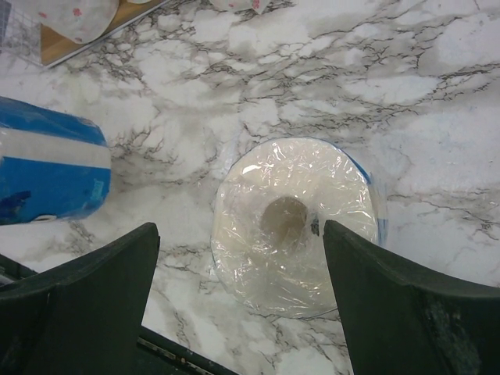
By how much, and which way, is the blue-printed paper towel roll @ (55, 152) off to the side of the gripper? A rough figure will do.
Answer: left by 16 cm
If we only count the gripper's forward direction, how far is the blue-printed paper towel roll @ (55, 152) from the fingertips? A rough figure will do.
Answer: 10 cm
